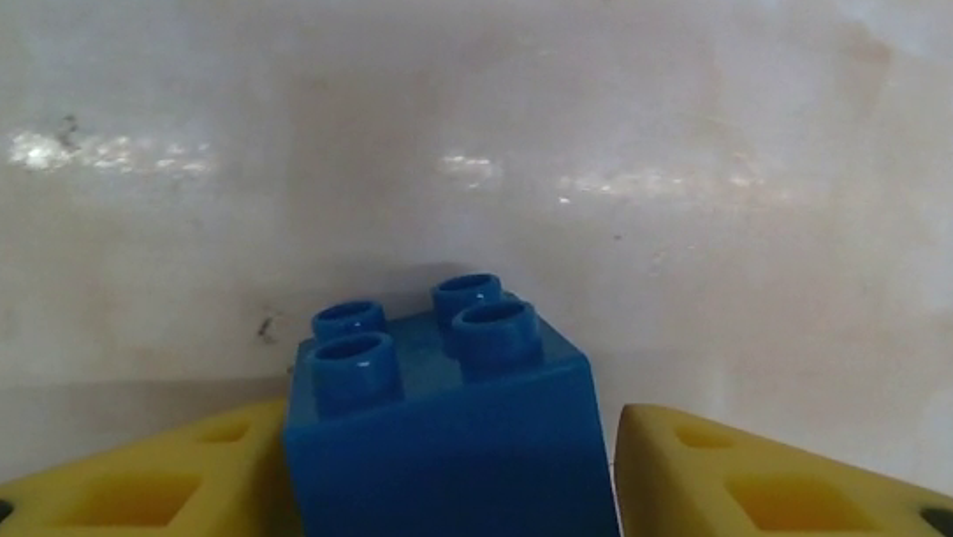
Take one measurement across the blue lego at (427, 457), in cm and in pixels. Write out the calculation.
Actual size ≈ 3.2 cm
Edge pixels: (292, 481), (601, 428)
Size in the image = √((601 − 292)² + (481 − 428)²) = 314 px
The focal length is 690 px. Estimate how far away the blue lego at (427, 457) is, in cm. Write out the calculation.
Distance = focal length × actual size / size in the image = 690 × 3.2 / 314 = 7.0 cm
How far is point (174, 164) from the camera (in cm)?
9.2
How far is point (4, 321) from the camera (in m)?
0.09
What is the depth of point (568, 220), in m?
0.10
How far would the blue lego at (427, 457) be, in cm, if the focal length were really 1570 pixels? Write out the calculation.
Distance = focal length × actual size / size in the image = 1570 × 3.2 / 314 = 16.0 cm
